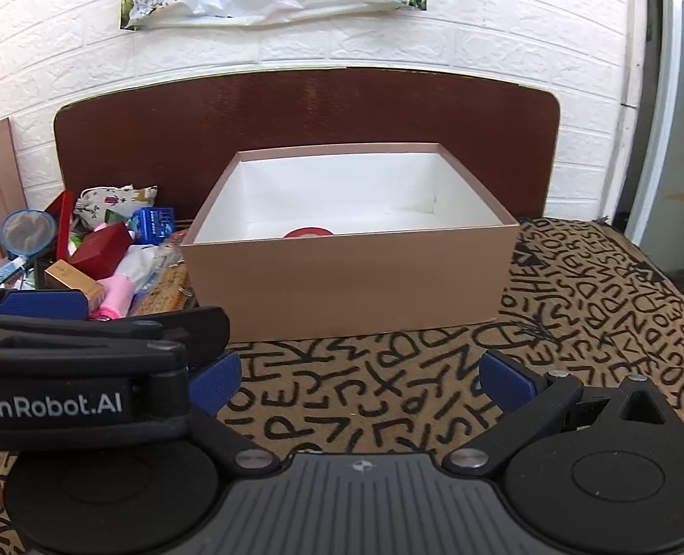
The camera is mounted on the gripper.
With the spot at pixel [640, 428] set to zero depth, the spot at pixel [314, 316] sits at 28.5 centimeters.
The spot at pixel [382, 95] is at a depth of 46.7 centimeters.
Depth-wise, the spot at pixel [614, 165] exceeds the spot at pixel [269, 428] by 31.1 centimeters.
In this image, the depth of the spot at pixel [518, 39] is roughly 45.3 centimeters.
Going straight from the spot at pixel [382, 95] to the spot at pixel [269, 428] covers 43.9 centimeters.
